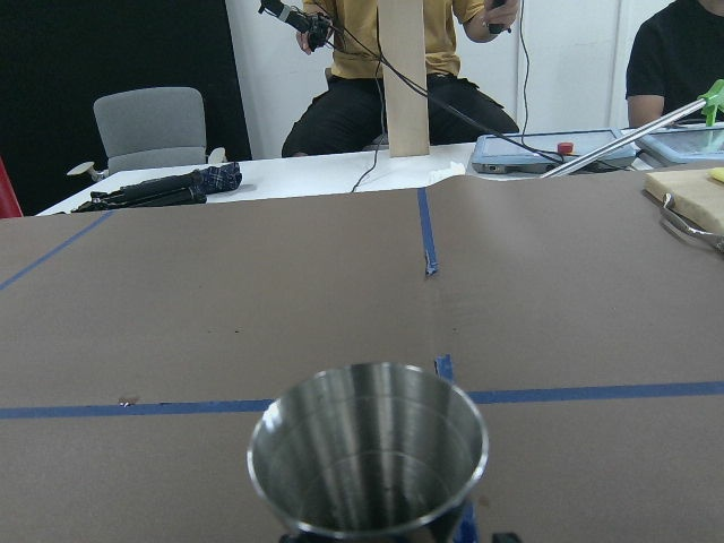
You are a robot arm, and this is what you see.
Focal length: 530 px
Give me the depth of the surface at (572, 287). 0.390 meters
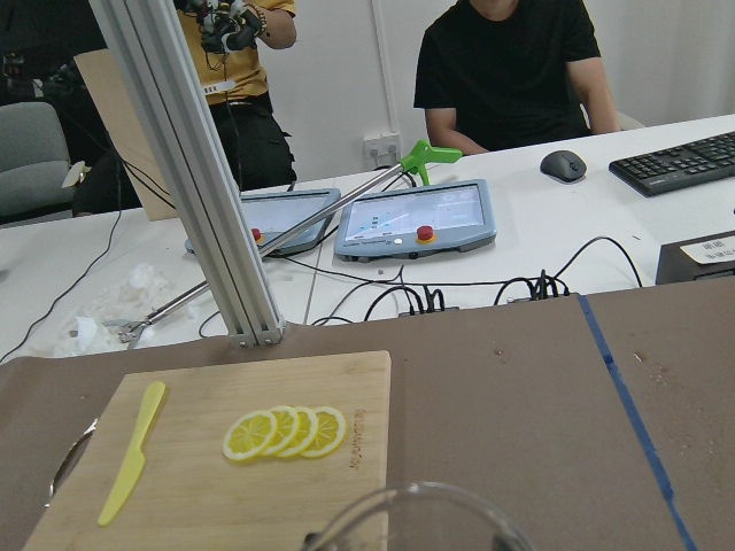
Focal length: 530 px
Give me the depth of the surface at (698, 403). 0.497 meters
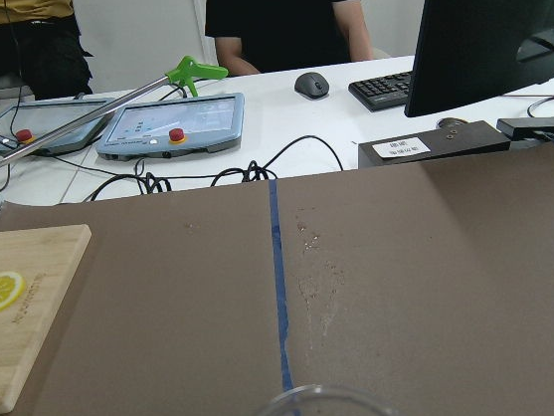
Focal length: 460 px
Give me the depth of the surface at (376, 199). 0.584 meters
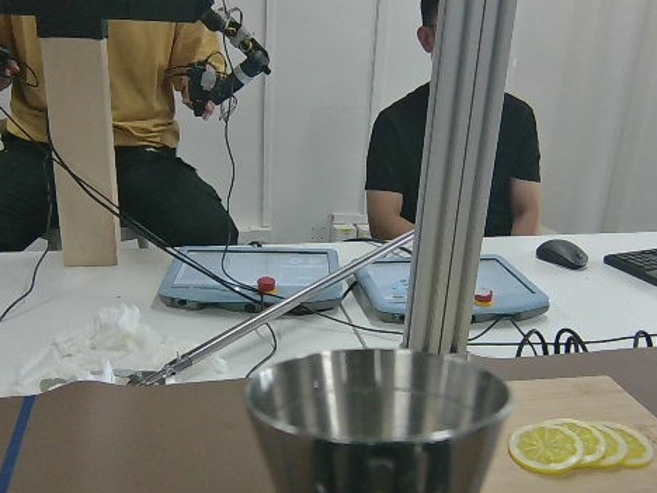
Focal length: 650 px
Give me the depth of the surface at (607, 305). 1.138 meters
